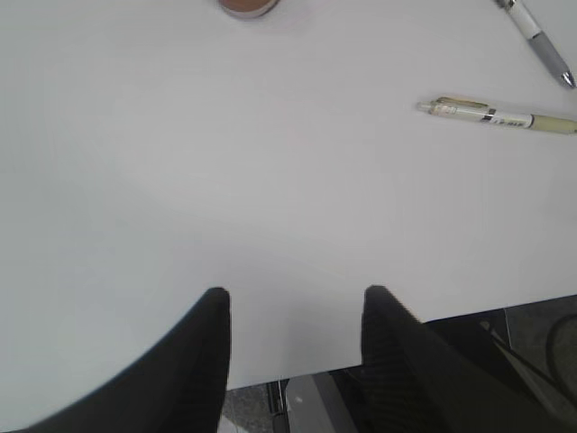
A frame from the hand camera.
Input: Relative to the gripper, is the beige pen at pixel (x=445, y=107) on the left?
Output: No
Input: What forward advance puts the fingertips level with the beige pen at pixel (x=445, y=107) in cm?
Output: Around 26.0 cm
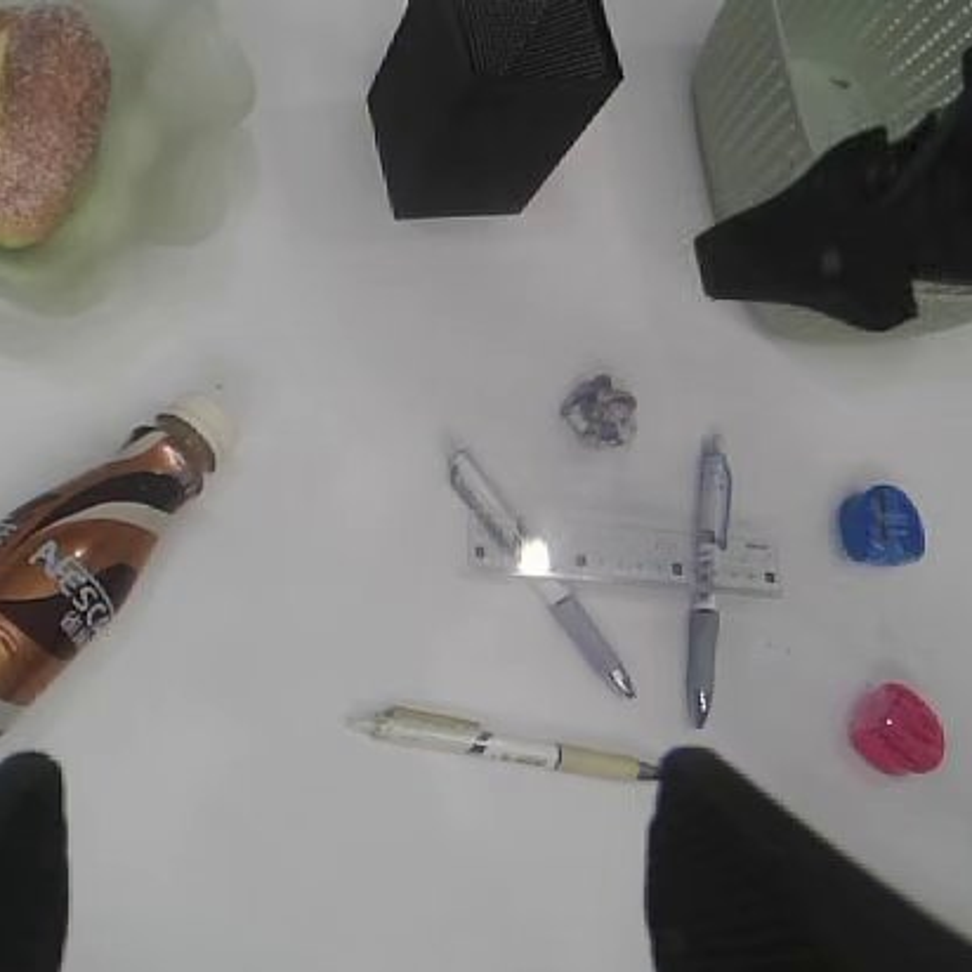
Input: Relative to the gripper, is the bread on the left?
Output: Yes
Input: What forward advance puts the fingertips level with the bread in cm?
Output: Around 41.0 cm
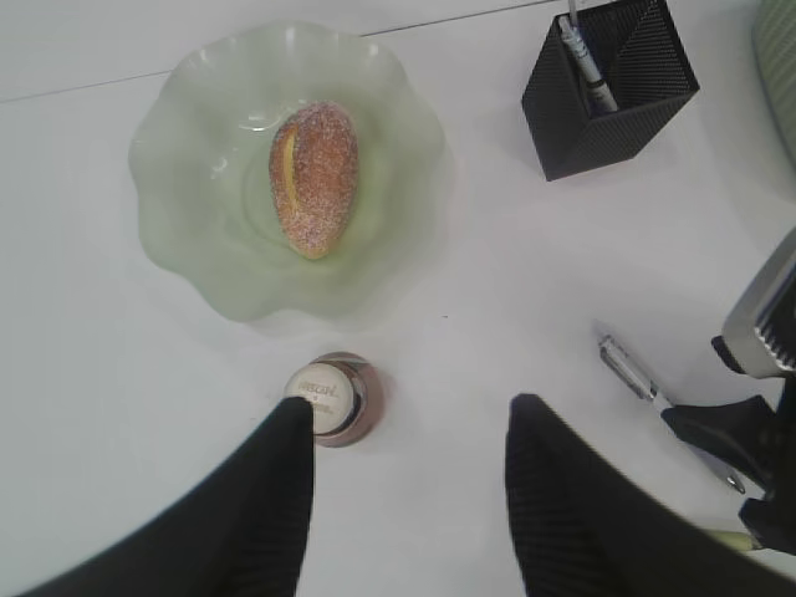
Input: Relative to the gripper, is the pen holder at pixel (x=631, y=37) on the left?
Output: No
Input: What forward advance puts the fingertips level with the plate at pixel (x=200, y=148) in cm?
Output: Around 36.6 cm
